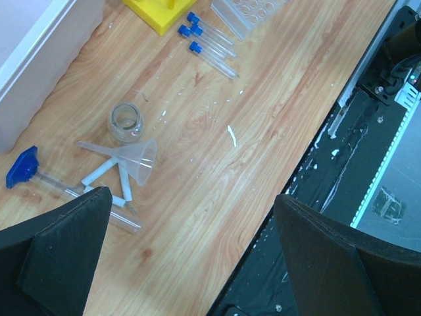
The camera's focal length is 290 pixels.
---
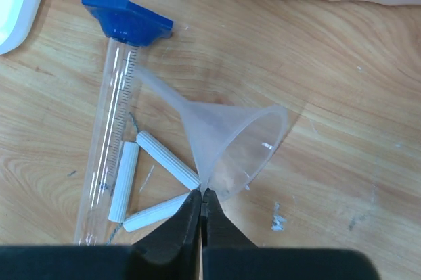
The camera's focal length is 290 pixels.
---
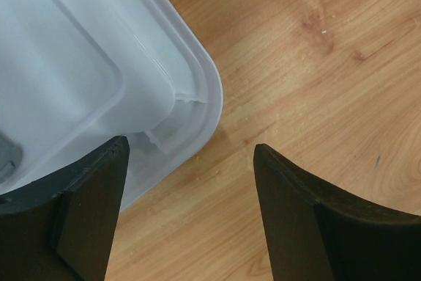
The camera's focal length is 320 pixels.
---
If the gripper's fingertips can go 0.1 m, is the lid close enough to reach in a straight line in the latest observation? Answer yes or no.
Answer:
yes
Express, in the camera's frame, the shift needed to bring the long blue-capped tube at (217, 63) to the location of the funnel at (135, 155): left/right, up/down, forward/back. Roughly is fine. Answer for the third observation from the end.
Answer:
0.11 m left / 0.14 m down / 0.08 m back
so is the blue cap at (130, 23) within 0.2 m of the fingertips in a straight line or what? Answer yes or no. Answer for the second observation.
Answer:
yes
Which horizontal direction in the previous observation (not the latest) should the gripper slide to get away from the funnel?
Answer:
left
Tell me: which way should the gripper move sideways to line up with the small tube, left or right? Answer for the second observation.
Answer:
left
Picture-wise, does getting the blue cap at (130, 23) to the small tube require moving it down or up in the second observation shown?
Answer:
down
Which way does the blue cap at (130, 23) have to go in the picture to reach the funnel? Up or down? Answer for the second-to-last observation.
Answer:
down
